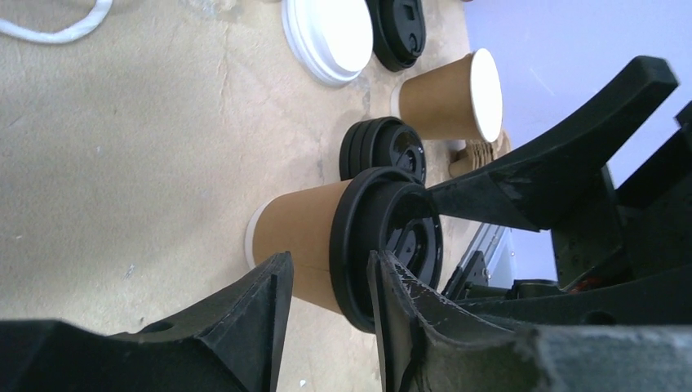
If paint floods the photo upward from the bottom, does the black lid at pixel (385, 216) stay clear of it longer than the brown cup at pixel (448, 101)?

No

If you had to nudge the brown cup out of the gripper's reach, which direction, left or right, in the camera frame would you nudge it?

Right

If the brown cup gets picked up only if it is not farther from the camera than the black lid, does the brown cup get picked up?

No

For a loop over y counting down from height-1 in top-left-origin pixel coordinates, which is reached first, the brown cup or the black lid?

The black lid

When packing items in order from the camera's right side to its left side, would the gripper be packed before the brown cup?

No

Towing the black lid and the brown cup away from the lens together, is the black lid the trailing one?

Yes

